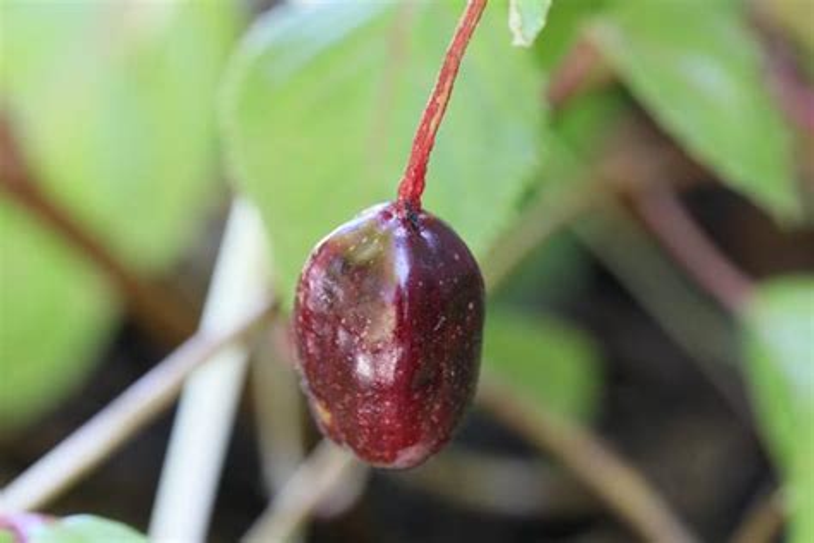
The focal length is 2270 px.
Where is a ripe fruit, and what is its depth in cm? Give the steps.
Location: (388, 334)
Edges: (388, 464), (395, 203)
Span in the image = √((395 − 388)² + (464 − 203)²) = 261 px
Real span ≈ 1.6 cm
Distance = focal length × real span ÷ span in the image = 2270 × 1.6 ÷ 261 = 13.9 cm
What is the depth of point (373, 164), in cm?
17.0
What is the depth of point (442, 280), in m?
0.139
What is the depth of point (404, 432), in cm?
14.3
